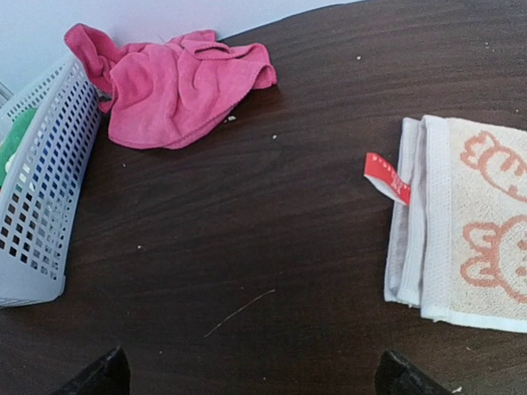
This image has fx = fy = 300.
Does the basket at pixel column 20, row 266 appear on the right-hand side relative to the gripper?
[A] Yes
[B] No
[B]
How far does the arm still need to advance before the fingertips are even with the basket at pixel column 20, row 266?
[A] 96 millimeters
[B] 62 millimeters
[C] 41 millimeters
[A]
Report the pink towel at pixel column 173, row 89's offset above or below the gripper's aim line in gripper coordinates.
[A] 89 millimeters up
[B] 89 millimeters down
[A]
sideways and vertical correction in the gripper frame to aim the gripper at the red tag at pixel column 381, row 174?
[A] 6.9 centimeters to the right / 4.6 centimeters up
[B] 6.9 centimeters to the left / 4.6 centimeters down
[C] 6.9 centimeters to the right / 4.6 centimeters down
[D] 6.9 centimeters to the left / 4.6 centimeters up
[A]
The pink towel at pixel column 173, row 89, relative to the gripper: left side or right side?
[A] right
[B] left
[B]
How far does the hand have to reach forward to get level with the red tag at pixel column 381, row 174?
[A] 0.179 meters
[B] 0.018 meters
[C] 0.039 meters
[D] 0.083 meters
[D]
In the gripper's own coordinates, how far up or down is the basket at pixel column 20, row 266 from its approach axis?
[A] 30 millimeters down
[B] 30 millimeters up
[A]
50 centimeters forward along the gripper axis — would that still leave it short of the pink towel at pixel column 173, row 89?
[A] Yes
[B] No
[B]
